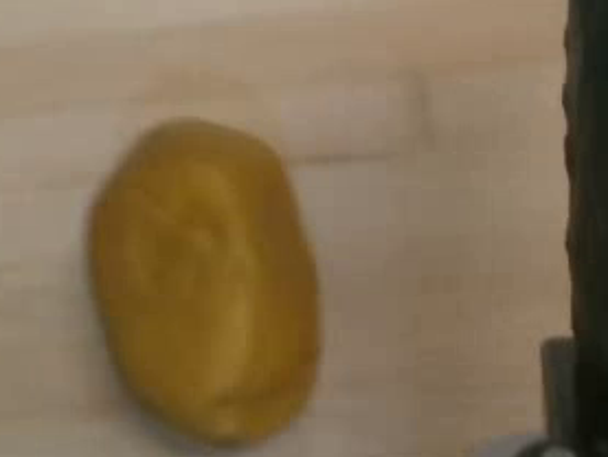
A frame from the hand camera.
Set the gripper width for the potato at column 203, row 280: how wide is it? about 63 mm
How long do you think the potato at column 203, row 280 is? about 90 mm
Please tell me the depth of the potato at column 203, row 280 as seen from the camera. about 344 mm
